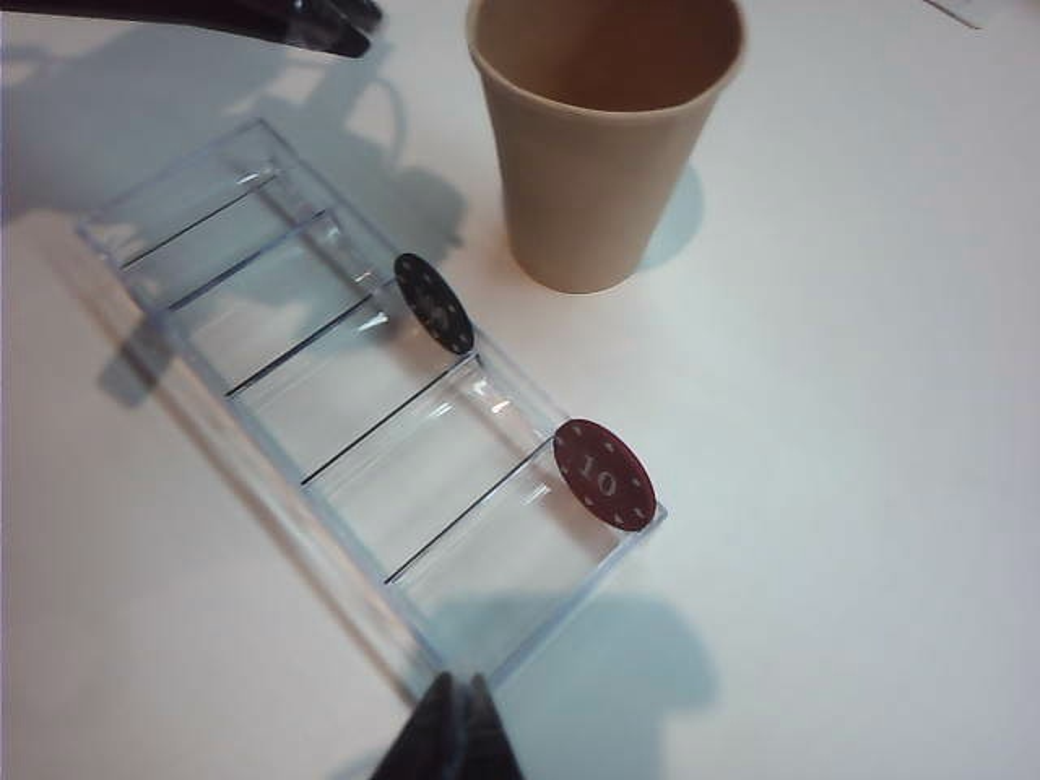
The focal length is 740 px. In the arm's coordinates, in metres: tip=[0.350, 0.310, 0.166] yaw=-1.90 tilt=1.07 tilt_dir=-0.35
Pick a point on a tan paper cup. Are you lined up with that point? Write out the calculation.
Tan paper cup: pixel (602, 88)
Where the gripper would land if lowered vertically: (479, 748)
Offset right in the image ≈ 0.032 m
Offset up in the image ≈ 0.203 m
Image right, in the arm's axes = (cos(yaw), sin(yaw)) = (cos(-1.90), sin(-1.90)) = (-0.323, -0.946)
Image up, in the arm's axes = (-sin(yaw), cos(yaw)) = (0.946, -0.323)
Move = offset right · image right + offset up · image up = 0.032 · (-0.323, -0.946) + 0.203 · (0.946, -0.323) = (0.182, -0.096) m
Goal = tip + move = (0.350, 0.310) + (0.182, -0.096) = (0.532, 0.214) m
Length of the move = √(0.182² + (-0.096)²) = 0.206 m
Lined up (within 0.02 m)? 0.206 ≥ 0.02, so no
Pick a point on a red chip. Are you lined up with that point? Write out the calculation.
Red chip: pixel (605, 475)
Where the gripper would land if lowered vertically: (479, 748)
Offset right in the image ≈ 0.033 m
Offset up in the image ≈ 0.070 m
Image right, in the arm's axes = (cos(yaw), sin(yaw)) = (cos(-1.90), sin(-1.90)) = (-0.323, -0.946)
Image up, in the arm's axes = (-sin(yaw), cos(yaw)) = (0.946, -0.323)
Move = offset right · image right + offset up · image up = 0.033 · (-0.323, -0.946) + 0.070 · (0.946, -0.323) = (0.056, -0.054) m
Goal = tip + move = (0.350, 0.310) + (0.056, -0.054) = (0.406, 0.256) m
Length of the move = √(0.056² + (-0.054)²) = 0.078 m
Lined up (within 0.02 m)? 0.078 ≥ 0.02, so no
